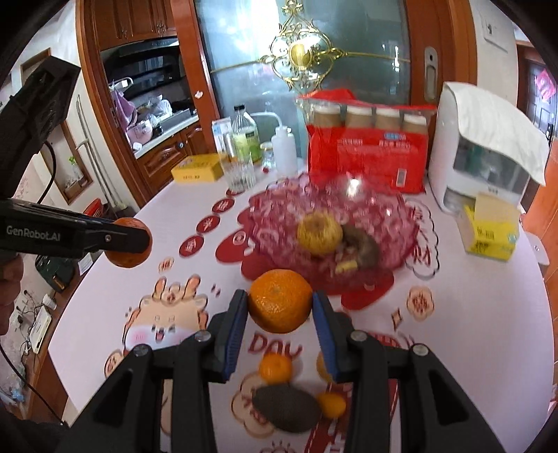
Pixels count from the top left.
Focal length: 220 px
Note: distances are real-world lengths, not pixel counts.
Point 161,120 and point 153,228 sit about 1290 mm from each other.
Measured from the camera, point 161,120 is 1242 mm away.
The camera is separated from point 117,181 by 1096 mm.
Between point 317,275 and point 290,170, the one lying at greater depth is point 290,170.
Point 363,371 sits 57 mm from the camera.
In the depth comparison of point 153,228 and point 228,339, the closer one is point 228,339.
